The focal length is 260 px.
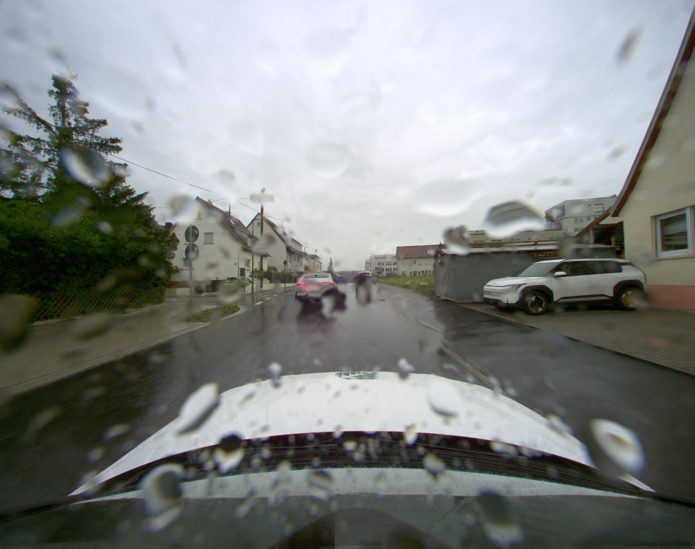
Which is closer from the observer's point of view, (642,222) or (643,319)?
(643,319)

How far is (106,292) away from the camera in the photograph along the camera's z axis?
9.35 metres

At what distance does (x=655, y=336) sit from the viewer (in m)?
4.59

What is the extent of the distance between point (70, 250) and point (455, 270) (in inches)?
495

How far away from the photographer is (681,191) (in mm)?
7240

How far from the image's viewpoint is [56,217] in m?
7.74

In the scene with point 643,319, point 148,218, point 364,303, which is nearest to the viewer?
point 643,319

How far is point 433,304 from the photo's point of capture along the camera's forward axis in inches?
433

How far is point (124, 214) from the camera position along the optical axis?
390 inches

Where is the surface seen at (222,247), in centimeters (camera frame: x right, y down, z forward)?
(-1417, -279, 2827)

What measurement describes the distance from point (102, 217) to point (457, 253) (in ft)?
44.8

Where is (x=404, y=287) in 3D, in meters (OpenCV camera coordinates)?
(4.78, 1.34, 23.90)

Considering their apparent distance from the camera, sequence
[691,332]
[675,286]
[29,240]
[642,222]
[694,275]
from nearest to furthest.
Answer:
1. [691,332]
2. [29,240]
3. [694,275]
4. [675,286]
5. [642,222]

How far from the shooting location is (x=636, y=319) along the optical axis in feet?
19.8

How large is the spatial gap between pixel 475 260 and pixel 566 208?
79.9 metres

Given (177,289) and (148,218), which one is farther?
(177,289)

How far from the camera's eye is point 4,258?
6206mm

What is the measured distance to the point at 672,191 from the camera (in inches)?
295

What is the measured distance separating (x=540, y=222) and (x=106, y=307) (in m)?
89.1

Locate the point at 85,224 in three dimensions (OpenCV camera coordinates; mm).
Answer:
(-7917, -1420, 7727)

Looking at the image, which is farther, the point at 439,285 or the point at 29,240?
the point at 439,285

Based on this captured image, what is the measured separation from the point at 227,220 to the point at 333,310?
26.8m

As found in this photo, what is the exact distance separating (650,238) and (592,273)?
2.87m
